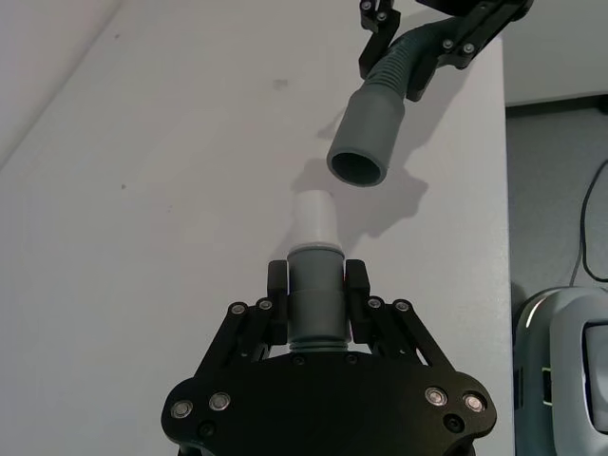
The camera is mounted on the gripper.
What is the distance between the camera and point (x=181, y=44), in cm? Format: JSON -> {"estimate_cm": 51.4}
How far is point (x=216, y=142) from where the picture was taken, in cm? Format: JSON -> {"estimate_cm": 38.8}
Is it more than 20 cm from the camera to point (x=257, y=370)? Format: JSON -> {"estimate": false}
